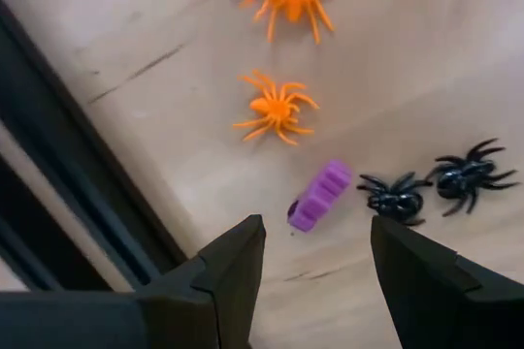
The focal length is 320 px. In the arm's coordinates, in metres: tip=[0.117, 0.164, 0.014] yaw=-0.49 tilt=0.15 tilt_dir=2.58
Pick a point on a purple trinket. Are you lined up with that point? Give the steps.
Purple trinket: at (319, 194)
Spot straight below the gripper: (325, 207)
Offset right in the image ≈ -0.003 m
Offset up in the image ≈ 0.005 m
Image right, in the arm's axes = (cos(yaw), sin(yaw)) = (cos(-0.49), sin(-0.49)) = (0.882, -0.471)
Image up, in the arm's axes = (-sin(yaw), cos(yaw)) = (0.471, 0.882)
Move = offset right × image right + offset up × image up = -0.003 × (0.882, -0.471) + 0.005 × (0.471, 0.882) = (0.000, 0.006) m
New position = tip + move = (0.117, 0.164) + (0.000, 0.006) = (0.117, 0.170) m
Distance to move = √(0.000² + 0.006²) = 0.006 m
Lined up (within 0.02 m)? 0.006 < 0.02, so yes
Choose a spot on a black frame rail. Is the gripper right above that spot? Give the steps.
Black frame rail: at (68, 194)
Spot straight below the gripper: (325, 207)
Offset right in the image ≈ -0.106 m
Offset up in the image ≈ 0.005 m
Image right, in the arm's axes = (cos(yaw), sin(yaw)) = (cos(-0.49), sin(-0.49)) = (0.882, -0.471)
Image up, in the arm's axes = (-sin(yaw), cos(yaw)) = (0.471, 0.882)
Move = offset right × image right + offset up × image up = -0.106 × (0.882, -0.471) + 0.005 × (0.471, 0.882) = (-0.091, 0.054) m
New position = tip + move = (0.117, 0.164) + (-0.091, 0.054) = (0.026, 0.218) m
Distance to move = √((-0.091)² + 0.054²) = 0.106 m
Lined up (within 0.02 m)? 0.106 ≥ 0.02, so no
